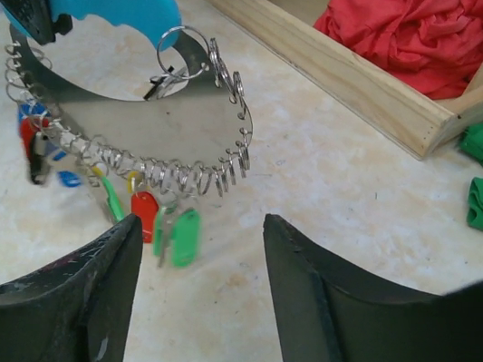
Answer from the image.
Input: Would turning the camera left swing it toward or away from the red-tagged key located at [143, 203]? Return JSON.
Output: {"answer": "toward"}
Input: Which vertical line of a 3x3 composition grid lies closer to the red-tagged key located at [143, 203]: right or left? Return JSON.
Output: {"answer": "left"}
